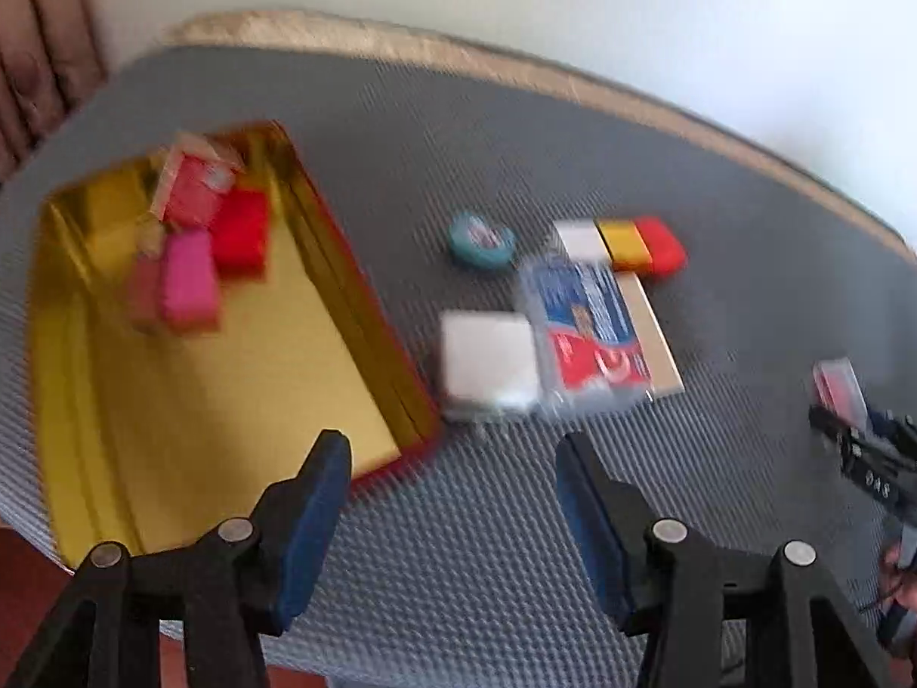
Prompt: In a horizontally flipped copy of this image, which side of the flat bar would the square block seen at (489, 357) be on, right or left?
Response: right

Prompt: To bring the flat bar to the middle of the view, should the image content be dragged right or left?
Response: left

